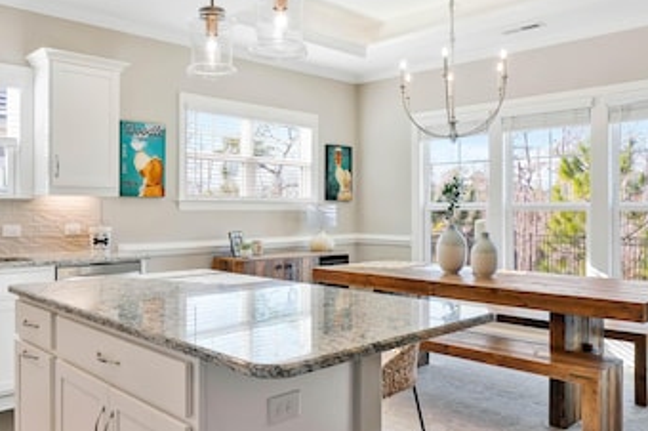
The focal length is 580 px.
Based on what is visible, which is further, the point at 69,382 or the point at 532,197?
the point at 532,197

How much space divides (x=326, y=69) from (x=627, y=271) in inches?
135

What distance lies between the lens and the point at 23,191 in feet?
13.4

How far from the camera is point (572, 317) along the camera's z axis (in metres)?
3.49

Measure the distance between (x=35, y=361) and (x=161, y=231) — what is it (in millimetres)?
2624

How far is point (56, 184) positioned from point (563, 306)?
3.35 meters

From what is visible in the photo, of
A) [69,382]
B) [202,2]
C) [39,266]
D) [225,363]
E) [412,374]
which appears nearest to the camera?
[225,363]

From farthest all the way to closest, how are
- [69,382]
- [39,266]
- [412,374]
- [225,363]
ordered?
[39,266] → [412,374] → [69,382] → [225,363]

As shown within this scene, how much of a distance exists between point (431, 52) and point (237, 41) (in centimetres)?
192

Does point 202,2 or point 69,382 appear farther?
point 202,2

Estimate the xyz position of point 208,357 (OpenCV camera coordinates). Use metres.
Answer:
(-0.30, 0.36, 1.48)

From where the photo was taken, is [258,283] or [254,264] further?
[254,264]

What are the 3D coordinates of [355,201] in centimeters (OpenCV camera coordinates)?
(34, -17, 685)

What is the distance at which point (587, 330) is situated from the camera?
11.5ft

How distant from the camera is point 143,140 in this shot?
479 cm

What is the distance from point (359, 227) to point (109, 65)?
3497mm

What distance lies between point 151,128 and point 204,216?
0.95 metres

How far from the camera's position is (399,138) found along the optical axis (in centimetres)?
650

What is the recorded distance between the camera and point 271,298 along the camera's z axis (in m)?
2.38

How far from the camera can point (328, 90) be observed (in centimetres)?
652

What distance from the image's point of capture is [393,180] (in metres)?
6.57

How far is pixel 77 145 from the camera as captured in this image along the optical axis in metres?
4.15

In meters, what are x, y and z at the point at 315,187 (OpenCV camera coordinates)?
(-0.11, -0.30, 6.37)
